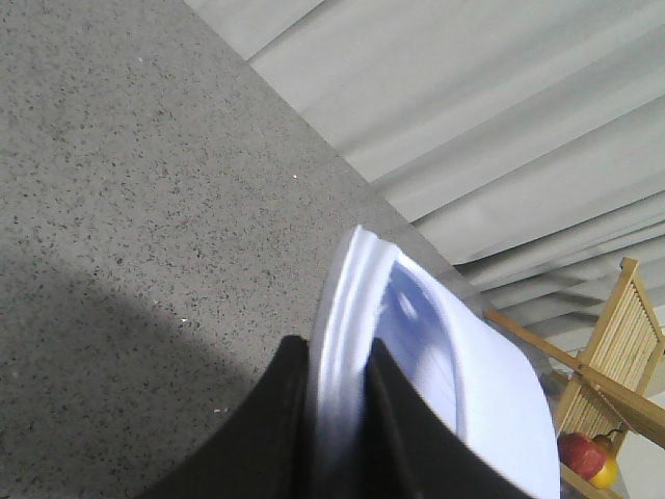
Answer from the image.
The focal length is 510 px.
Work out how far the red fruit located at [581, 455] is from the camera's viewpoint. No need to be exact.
82 cm.
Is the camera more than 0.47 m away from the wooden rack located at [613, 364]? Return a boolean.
True
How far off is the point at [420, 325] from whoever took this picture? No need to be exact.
17 cm.
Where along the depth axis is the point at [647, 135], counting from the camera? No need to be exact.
72 cm.
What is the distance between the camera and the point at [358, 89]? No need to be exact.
61 cm.
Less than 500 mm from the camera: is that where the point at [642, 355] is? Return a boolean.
False
